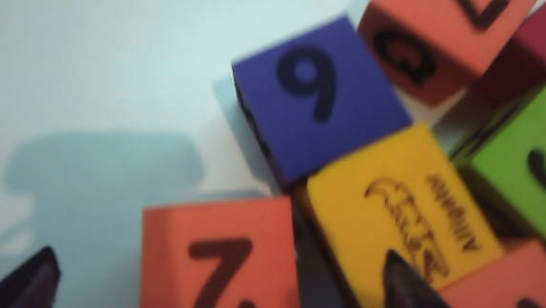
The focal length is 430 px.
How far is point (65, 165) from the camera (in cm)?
20.2
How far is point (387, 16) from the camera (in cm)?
17.3
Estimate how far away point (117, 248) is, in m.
0.189
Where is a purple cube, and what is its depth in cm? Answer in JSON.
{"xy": [316, 97], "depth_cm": 15.9}
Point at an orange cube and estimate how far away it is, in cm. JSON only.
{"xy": [515, 288], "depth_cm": 13.6}
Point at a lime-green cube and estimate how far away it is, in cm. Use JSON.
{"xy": [506, 161], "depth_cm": 15.0}
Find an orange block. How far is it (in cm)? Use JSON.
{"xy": [219, 259], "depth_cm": 13.9}
